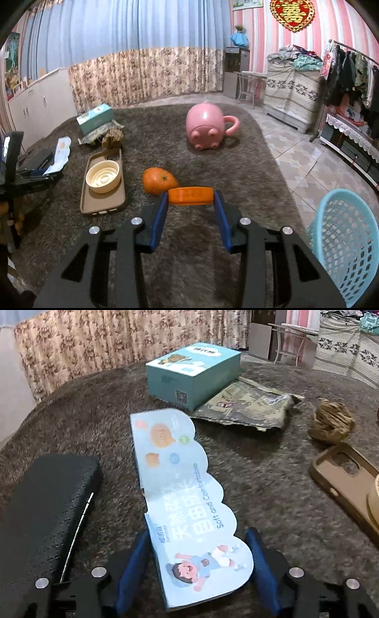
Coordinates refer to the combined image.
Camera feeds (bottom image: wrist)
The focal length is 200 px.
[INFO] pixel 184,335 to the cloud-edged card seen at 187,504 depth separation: 200.6 centimeters
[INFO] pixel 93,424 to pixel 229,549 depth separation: 11.1 centimeters
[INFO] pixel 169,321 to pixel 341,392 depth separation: 166.6 centimeters
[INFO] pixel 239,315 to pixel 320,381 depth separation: 188.3 centimeters
